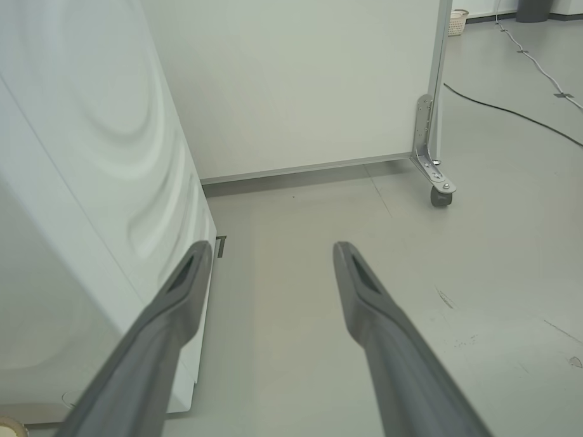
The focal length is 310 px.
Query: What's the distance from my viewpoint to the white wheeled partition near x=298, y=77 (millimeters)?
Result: 764
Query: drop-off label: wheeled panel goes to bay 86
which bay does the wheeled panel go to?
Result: Bay 86
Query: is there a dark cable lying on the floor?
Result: Yes, a dark cable runs across the floor at the upper right.
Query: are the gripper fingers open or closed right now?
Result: Open
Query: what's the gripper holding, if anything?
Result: Nothing, there's only empty space between the fingers.
